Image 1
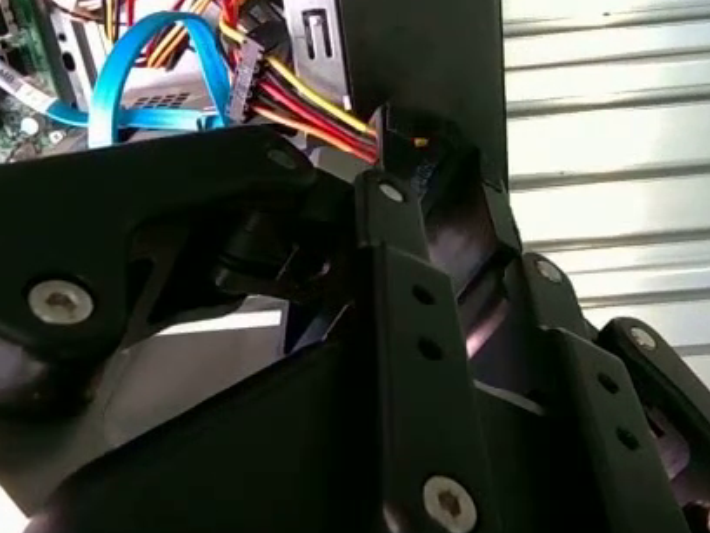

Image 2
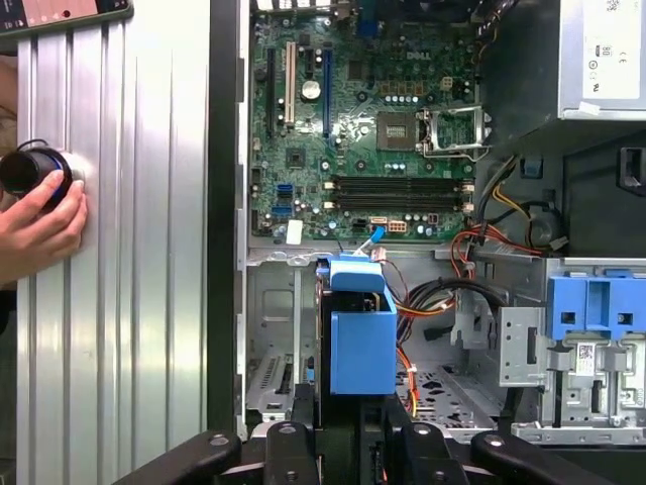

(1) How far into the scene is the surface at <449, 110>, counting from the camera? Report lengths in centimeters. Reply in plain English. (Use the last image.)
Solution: Seen from the camera, the surface at <449, 110> lies at a depth of 42.1 cm.
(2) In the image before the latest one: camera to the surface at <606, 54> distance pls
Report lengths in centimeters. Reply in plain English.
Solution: By my estimate, the surface at <606, 54> is 32.0 cm from the camera.
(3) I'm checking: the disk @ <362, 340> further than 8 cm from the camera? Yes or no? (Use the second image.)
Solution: Yes
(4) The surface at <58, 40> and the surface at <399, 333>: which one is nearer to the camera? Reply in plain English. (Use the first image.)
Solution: Measured from the camera, the closer of the surface at <58, 40> and the surface at <399, 333> is the surface at <399, 333>.
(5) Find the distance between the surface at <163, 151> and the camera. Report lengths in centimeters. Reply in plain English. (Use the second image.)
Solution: Along the camera's viewing axis, the surface at <163, 151> is 45.1 cm out.
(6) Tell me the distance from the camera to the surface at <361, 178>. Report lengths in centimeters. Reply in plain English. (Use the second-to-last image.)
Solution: By my estimate, the surface at <361, 178> is 12.9 cm from the camera.
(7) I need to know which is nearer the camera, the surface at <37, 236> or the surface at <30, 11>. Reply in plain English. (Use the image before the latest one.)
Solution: Measured from the camera, the closer of the surface at <37, 236> and the surface at <30, 11> is the surface at <37, 236>.
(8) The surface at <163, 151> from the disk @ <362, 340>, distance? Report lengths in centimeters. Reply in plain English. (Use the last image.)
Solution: The Euclidean distance from the surface at <163, 151> to the disk @ <362, 340> measures 40.7 cm.
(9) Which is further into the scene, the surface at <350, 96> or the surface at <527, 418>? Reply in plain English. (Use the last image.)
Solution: Between the surface at <350, 96> and the surface at <527, 418>, the more distant from the lens is the surface at <350, 96>.
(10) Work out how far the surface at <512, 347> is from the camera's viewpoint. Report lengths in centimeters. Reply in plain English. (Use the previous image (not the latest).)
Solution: Looking through the camera, the surface at <512, 347> is about 11.6 cm away.
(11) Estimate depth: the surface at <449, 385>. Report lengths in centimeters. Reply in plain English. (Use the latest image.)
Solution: The picture puts the surface at <449, 385> at a depth of 40.3 cm.
